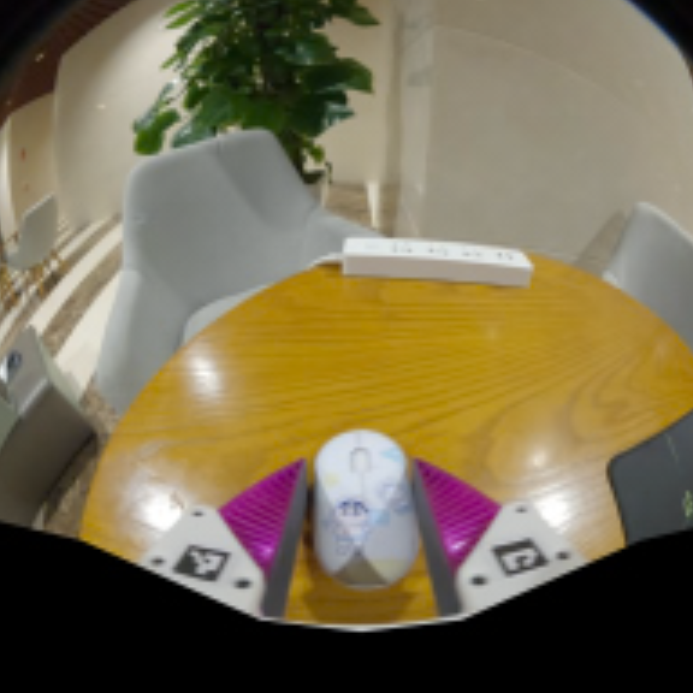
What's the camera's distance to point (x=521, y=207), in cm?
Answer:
73.0
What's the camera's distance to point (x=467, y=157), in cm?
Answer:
64.6
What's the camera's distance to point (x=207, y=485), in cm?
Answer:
19.0
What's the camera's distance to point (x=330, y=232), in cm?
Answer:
79.2
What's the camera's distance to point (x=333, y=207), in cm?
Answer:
259.4
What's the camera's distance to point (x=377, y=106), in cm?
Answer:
241.4
